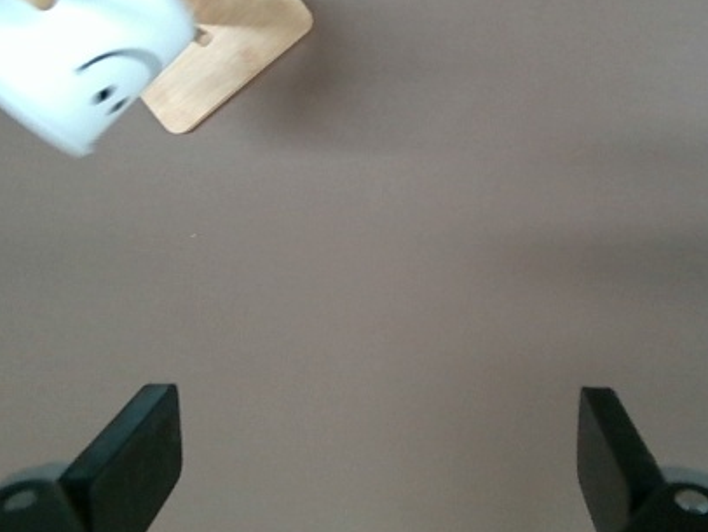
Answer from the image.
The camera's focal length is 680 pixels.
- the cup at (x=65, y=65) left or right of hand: left
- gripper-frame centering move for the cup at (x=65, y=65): 0.148 m to the left / 0.095 m up
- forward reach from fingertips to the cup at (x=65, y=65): 0.142 m
